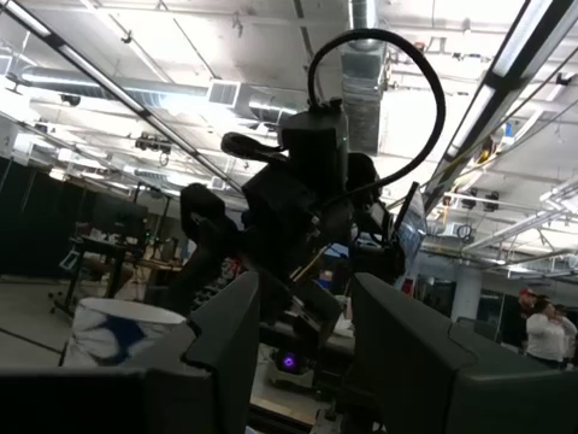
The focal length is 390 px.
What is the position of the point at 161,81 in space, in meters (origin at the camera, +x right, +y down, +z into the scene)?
(-1.314, -1.395, 3.965)

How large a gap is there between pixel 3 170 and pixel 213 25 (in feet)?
9.865

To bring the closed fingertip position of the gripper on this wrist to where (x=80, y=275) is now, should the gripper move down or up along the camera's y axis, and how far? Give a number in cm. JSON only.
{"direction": "down", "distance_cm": 67.6}

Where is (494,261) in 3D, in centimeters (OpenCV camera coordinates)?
(261.0, 56.3, 505.8)

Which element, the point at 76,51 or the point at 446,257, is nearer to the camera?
the point at 76,51

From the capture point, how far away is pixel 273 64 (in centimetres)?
364.3

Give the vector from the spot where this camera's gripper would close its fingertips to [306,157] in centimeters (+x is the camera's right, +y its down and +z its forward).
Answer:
(0.9, -7.2, 23.2)

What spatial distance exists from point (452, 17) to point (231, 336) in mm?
3152

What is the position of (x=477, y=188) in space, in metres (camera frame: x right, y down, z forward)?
(2.365, -0.354, 5.001)

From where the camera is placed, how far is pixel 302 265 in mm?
350

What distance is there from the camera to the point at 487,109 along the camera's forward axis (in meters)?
2.402

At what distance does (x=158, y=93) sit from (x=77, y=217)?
229.9 centimetres

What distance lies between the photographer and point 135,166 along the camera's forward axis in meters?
5.226

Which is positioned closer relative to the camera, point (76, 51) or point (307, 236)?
point (307, 236)

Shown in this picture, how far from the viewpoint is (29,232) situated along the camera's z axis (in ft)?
14.988

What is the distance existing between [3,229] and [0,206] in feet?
0.869

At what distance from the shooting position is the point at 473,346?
0.216 feet

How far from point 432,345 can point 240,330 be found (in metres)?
0.034

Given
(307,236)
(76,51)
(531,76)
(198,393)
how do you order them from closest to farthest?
(198,393) < (307,236) < (531,76) < (76,51)

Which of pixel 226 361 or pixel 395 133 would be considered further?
pixel 395 133

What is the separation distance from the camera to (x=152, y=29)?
3.459 m

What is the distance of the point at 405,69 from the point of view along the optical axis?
3214 mm

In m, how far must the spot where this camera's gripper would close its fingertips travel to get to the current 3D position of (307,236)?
0.236

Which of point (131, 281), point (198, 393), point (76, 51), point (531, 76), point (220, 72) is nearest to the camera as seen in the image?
point (198, 393)

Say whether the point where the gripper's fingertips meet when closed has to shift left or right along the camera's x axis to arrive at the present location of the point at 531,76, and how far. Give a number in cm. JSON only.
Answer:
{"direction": "right", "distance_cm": 122.8}

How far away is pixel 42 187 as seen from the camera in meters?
4.677

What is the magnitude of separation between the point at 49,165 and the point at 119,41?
2.153 metres
